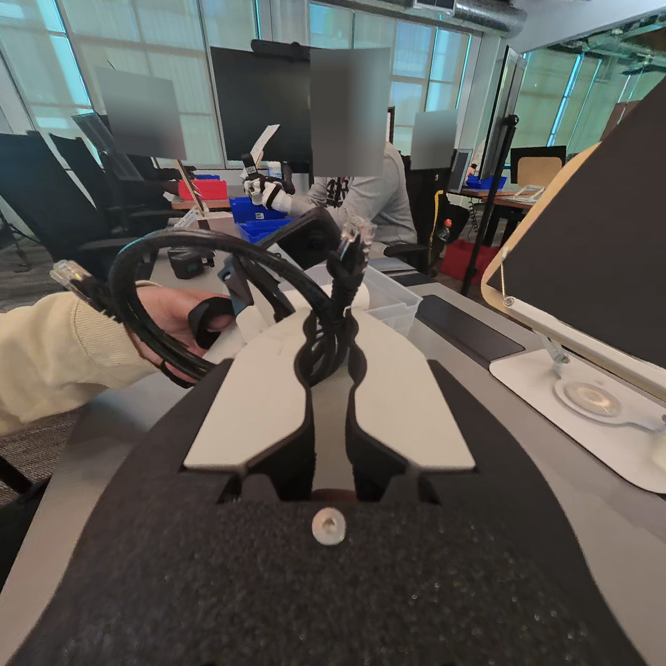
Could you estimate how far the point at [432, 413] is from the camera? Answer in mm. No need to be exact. 75
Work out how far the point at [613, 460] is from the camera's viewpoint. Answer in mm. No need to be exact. 316
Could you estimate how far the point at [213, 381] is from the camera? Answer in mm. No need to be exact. 85
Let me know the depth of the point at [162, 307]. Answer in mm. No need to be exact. 226
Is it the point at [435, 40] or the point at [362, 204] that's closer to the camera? point at [362, 204]
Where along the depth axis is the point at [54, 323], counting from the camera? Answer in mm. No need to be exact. 266
